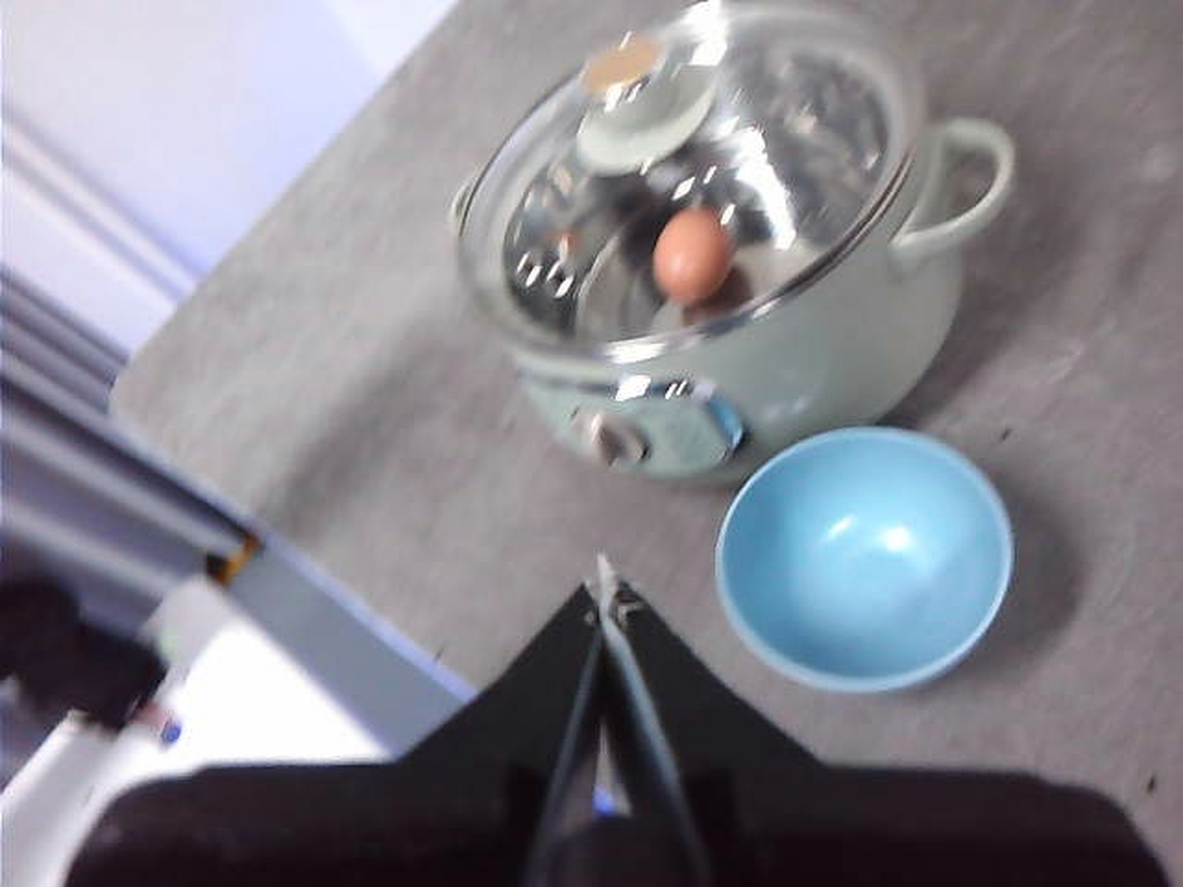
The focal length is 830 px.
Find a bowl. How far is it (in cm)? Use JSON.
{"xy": [864, 555], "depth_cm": 40.0}
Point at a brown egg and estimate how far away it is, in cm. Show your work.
Position in the image: (692, 254)
Edges: (692, 209), (692, 303)
Apparent span = 303 - 209 = 94 px
Actual span: about 5.1 cm
Distance from the camera = focal length * actual span / apparent span = 830 * 5.1 / 94 = 45.0 cm
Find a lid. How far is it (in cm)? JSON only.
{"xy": [769, 119], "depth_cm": 45.1}
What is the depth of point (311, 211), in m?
0.843
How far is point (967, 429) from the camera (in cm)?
42.2
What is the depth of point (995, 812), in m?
0.055
